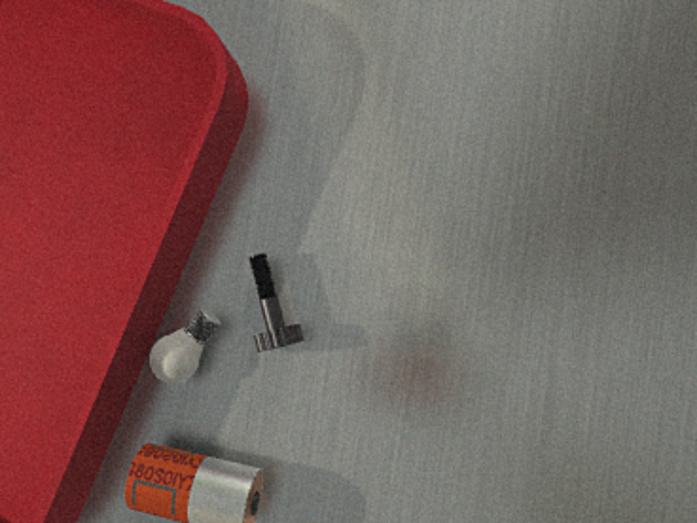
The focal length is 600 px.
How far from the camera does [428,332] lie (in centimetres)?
30.4

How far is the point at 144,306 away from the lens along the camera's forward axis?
0.958 ft

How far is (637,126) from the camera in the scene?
30.4 centimetres

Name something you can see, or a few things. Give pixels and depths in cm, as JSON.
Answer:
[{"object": "battery", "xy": [196, 489], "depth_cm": 27.5}, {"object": "bulb", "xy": [182, 349], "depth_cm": 29.4}, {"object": "bolt", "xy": [271, 309], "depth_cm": 29.7}]

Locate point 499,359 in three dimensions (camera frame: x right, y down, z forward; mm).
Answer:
(71, 47, 299)

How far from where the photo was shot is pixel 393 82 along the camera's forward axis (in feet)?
1.048

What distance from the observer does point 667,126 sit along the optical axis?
0.303 meters

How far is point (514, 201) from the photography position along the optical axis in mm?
306

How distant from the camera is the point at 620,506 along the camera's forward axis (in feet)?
0.941

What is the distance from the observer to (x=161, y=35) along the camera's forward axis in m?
0.334
